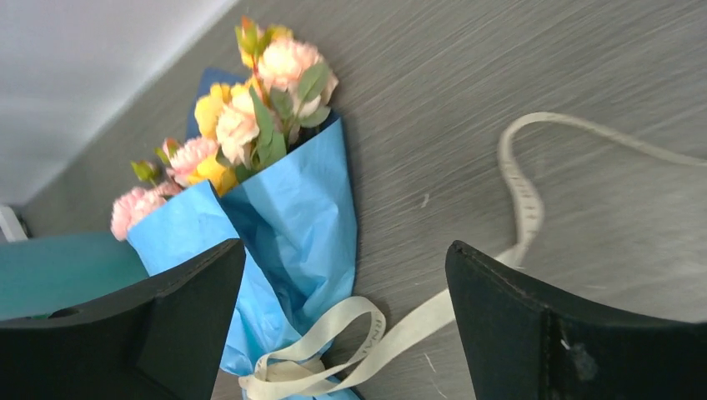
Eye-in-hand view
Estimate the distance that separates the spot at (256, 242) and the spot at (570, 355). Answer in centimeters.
About 27.7 cm

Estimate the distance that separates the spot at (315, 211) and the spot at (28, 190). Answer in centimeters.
About 69.3 cm

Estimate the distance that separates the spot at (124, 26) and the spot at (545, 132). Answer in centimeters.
About 48.0 cm

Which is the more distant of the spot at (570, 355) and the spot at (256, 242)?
The spot at (256, 242)

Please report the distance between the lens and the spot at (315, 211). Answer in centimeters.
About 29.5 cm

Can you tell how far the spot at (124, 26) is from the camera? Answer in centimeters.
About 43.4 cm

